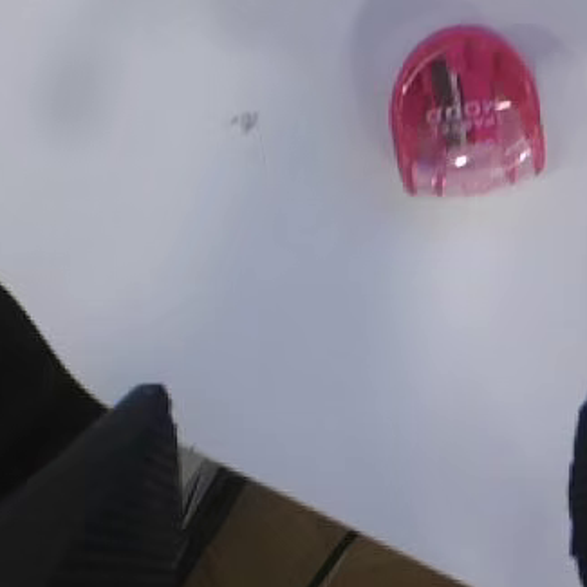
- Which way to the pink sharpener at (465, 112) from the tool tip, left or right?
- That's right.
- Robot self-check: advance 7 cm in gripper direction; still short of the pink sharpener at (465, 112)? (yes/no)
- Yes
